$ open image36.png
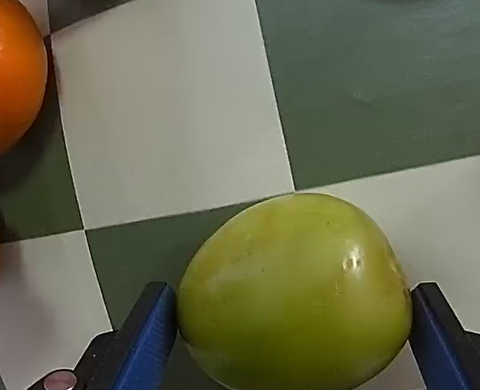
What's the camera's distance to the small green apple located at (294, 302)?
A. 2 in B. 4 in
B.

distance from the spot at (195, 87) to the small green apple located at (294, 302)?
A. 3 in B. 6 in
A.

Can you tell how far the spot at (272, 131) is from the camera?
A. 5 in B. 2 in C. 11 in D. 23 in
A.

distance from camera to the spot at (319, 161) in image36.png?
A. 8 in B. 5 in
B.

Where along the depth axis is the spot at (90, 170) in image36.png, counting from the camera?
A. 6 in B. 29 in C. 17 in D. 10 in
A.

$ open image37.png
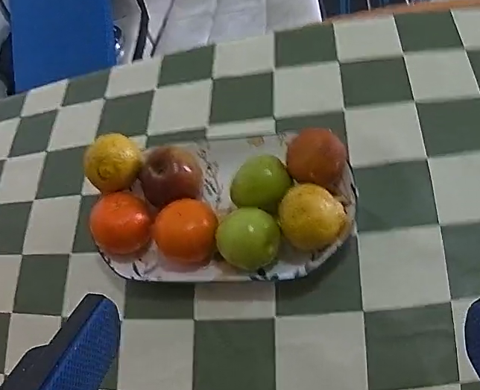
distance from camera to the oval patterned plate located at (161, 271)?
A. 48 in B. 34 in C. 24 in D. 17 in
D.

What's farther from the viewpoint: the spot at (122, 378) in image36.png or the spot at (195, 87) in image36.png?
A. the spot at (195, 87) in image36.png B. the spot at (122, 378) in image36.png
A.

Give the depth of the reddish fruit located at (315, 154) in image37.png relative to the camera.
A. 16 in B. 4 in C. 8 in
A.

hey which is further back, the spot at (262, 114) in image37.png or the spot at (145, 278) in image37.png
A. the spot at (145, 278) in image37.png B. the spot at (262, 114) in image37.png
B.

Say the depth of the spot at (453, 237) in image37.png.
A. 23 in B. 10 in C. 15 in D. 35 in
C.

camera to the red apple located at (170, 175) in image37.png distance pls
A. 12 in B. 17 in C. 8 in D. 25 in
B.

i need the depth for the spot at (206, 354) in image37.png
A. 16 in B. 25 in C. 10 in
A.

